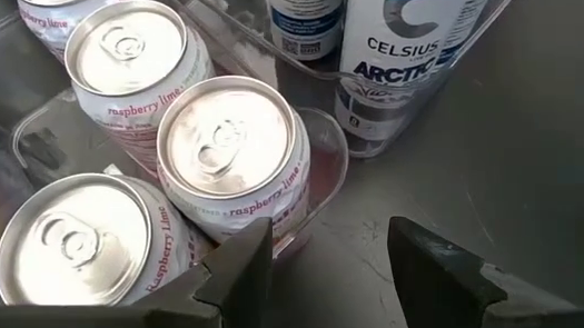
Q: Is pixel [188, 175] farther from the camera than pixel [516, 167]? Return a boolean.
A: false
Q: Camera distance of pixel [349, 266]? Use a full sentence.
A: From the lens, pixel [349, 266] is about 24.4 centimeters away.
Q: Work out how far pixel [523, 109] is from the camera's viewpoint. Use a full sentence.
A: From the viewpoint of this photo, pixel [523, 109] is 29.0 centimeters away.
Q: camera to pixel [285, 287] distance pls
Use a full sentence.
A: Pixel [285, 287] appears at a camera distance of 24.0 centimeters.
Q: Which one is deeper in the image, pixel [493, 142] or pixel [177, 230]? Use a full sentence.
A: In this photo, of pixel [177, 230] and pixel [493, 142], the more distant one is pixel [493, 142].
